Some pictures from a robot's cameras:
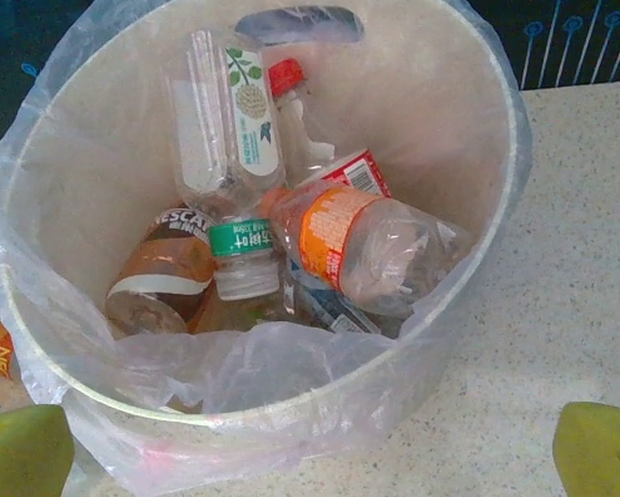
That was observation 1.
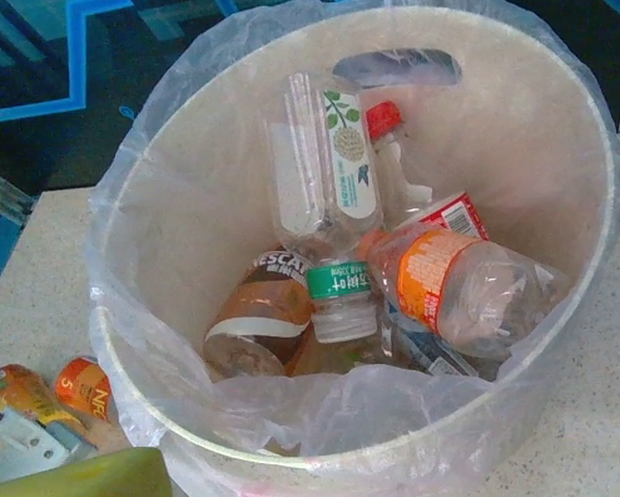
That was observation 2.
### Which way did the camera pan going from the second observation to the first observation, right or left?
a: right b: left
a

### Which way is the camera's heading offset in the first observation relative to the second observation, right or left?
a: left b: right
b

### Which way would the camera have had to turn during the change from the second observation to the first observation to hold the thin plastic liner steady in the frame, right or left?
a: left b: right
a

